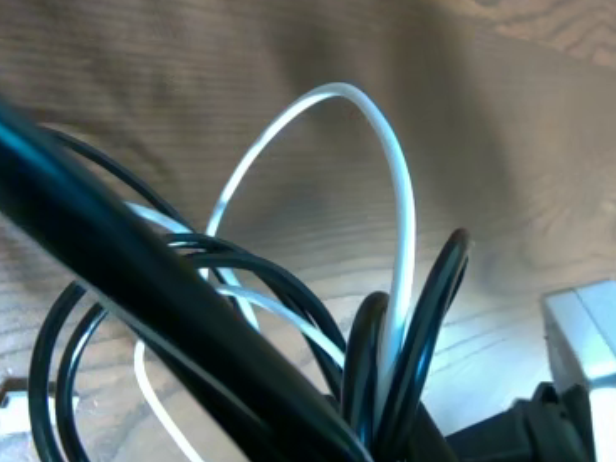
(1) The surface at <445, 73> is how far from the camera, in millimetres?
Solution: 366 millimetres.
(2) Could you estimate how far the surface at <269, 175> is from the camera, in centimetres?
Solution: Maybe 27 centimetres.
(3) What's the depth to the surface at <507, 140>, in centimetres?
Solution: The depth is 45 centimetres.
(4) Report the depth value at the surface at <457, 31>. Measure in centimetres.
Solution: Close to 37 centimetres.
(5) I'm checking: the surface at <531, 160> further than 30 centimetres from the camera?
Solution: Yes
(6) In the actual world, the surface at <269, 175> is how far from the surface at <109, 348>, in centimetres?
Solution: They're about 11 centimetres apart.
